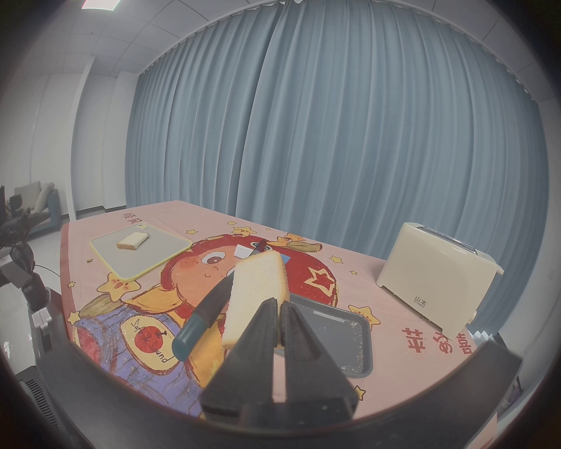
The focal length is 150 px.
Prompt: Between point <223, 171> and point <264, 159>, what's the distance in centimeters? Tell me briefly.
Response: About 37.3 cm.

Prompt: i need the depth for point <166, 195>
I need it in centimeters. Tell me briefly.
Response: Depth: 158.8 cm.

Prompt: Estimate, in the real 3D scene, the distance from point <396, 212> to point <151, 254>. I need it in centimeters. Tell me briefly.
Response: Estimated: 116.5 cm.

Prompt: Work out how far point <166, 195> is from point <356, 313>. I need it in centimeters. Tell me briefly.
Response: Approximately 211.7 cm.

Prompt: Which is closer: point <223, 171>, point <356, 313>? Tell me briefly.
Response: Point <356, 313>, I think.

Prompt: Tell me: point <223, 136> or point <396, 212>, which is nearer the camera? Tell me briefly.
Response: Going with point <396, 212>.

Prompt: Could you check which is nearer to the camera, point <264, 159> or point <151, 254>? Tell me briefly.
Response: It's point <151, 254>.

